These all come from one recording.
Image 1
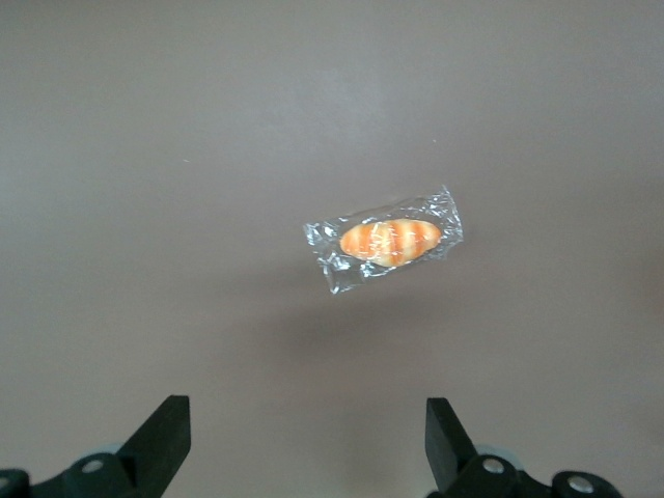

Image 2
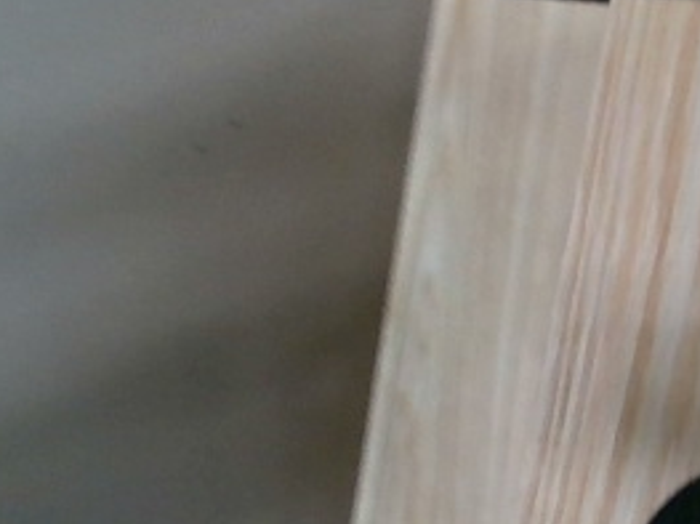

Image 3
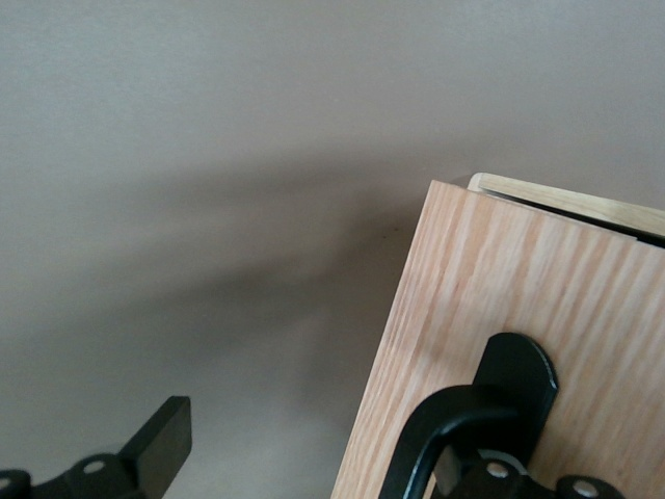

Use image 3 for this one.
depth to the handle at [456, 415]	129 mm
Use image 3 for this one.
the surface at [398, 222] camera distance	390 mm
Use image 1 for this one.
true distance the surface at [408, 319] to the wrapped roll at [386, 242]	123 mm
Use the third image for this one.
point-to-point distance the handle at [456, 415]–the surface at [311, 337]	275 mm
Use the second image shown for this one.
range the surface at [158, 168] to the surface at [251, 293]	55 mm
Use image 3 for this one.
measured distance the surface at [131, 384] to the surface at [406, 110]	339 mm
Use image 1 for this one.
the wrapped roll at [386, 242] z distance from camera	532 mm
